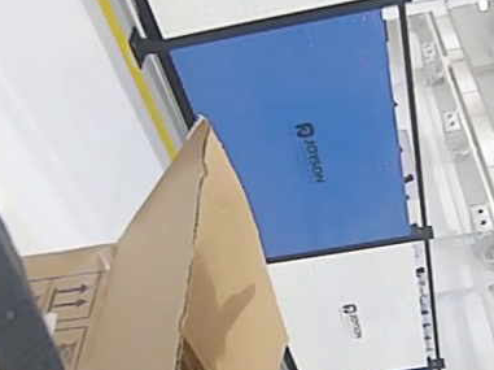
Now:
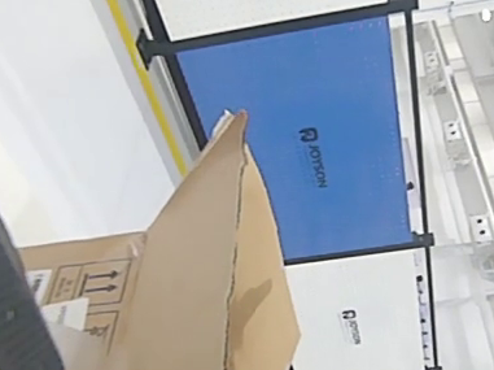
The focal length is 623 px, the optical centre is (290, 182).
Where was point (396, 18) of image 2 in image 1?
[389, 11]
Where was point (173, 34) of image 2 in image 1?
[165, 32]
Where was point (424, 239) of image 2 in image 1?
[423, 231]
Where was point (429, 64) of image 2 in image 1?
[427, 55]
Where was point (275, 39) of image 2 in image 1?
[269, 35]
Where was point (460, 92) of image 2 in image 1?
[459, 83]
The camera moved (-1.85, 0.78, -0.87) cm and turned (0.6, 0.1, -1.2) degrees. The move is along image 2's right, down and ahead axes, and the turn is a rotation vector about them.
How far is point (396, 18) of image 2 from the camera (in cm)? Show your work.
In image 1: (389, 11)
Lens distortion: small
Without the rotation = (389, 11) rotated by (-0.6, -0.1, 1.2) degrees = (391, 20)
Shift in x = 391 - 396 = -5 px, too small to triangulate
Estimated depth ≈ 268.6 cm
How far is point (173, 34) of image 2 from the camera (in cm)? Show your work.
In image 1: (165, 32)
Lens distortion: small
Without the rotation = (165, 32) rotated by (-0.6, -0.1, 1.2) degrees = (167, 36)
Shift in x = 167 - 173 = -6 px, too small to triangulate
Estimated depth ≈ 271.8 cm
